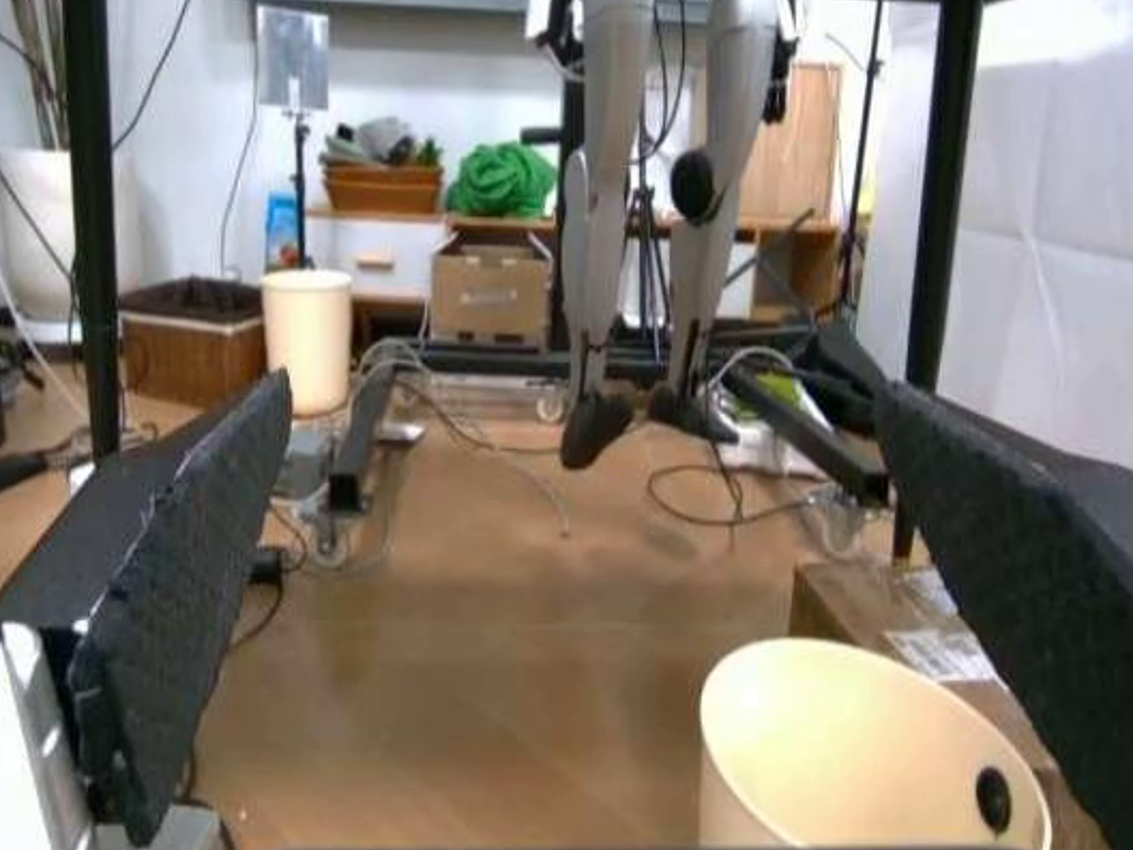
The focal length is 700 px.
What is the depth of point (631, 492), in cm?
157.8
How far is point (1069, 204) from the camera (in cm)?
147.8
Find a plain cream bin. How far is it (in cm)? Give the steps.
Pixel: (305, 299)
Endpoints: (267, 343), (350, 343)
Apparent span = 350 - 267 = 83 px
Real span ≈ 21.6 cm
Distance from the camera = focal length * real span / apparent span = 700 * 21.6 / 83 = 182.2 cm
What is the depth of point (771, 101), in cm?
121.4
